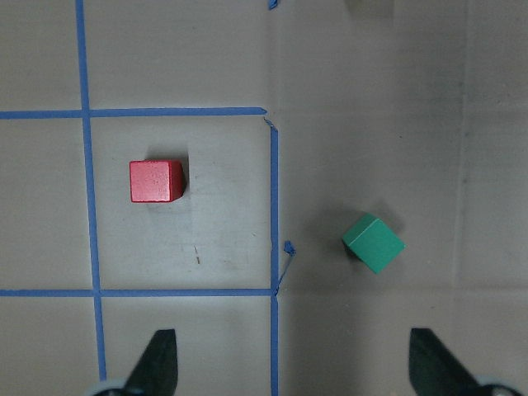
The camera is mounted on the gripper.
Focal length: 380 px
Edge to edge, the red block spans 4.8 centimetres.
The maximum extent of the red block is roughly 6.9 centimetres.
